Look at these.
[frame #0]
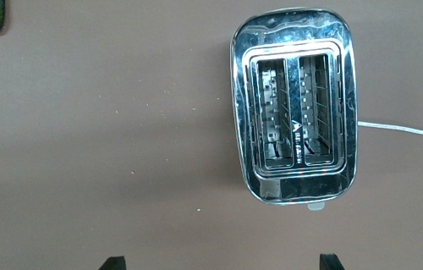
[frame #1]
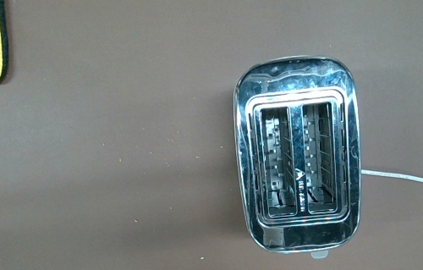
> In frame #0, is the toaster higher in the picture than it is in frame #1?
yes
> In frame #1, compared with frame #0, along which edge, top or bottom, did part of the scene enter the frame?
top
